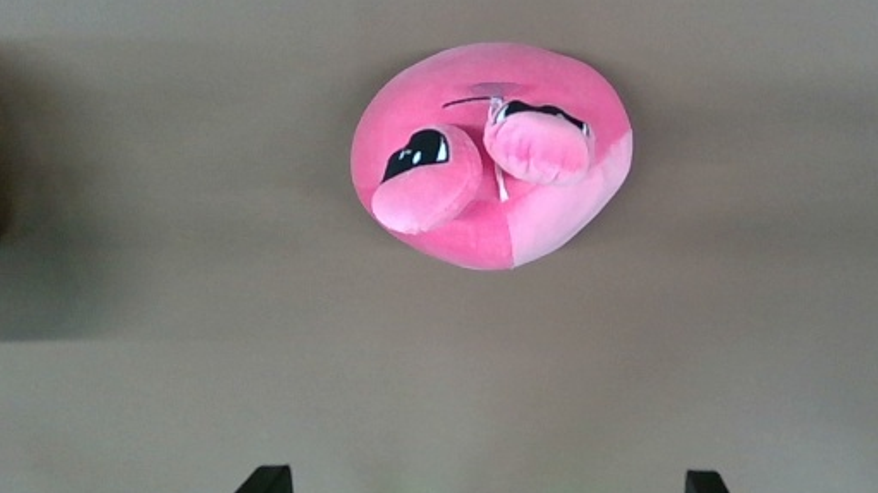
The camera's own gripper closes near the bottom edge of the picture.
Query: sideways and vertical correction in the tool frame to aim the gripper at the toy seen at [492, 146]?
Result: Move 0.5 in left and 3.5 in up.
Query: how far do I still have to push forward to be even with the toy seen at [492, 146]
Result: Estimated 7.3 in.
